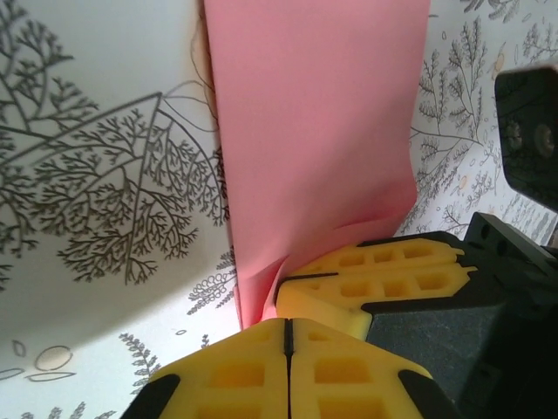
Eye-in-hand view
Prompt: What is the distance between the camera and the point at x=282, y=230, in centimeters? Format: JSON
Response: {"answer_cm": 12}

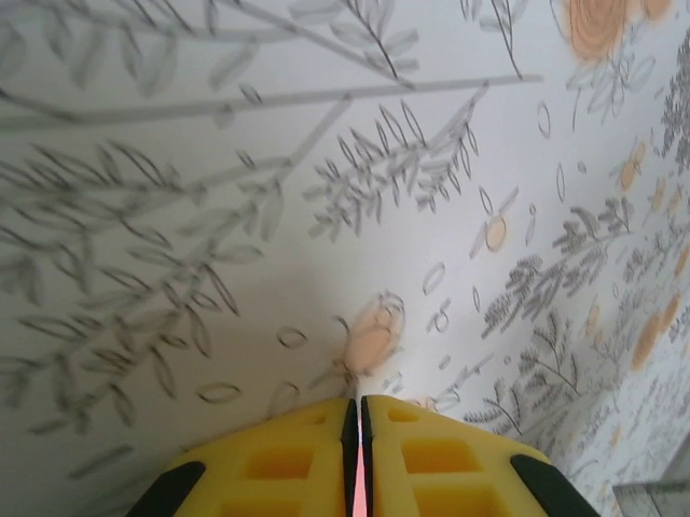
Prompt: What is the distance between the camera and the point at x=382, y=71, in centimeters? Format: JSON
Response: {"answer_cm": 8}

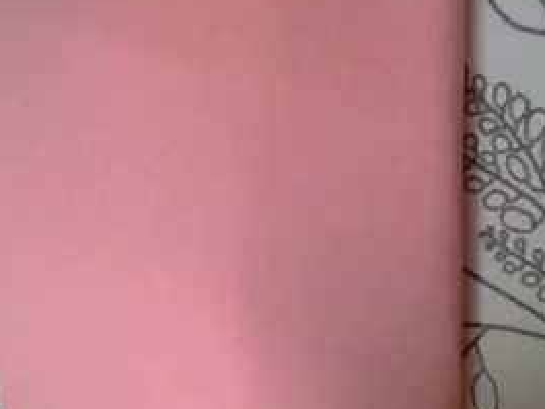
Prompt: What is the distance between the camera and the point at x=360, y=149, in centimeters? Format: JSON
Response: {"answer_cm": 7}

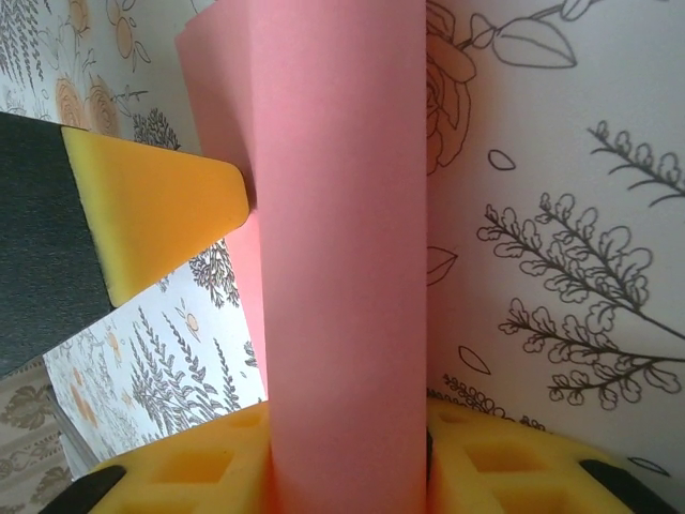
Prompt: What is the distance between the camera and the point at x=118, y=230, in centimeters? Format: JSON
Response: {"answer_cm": 8}

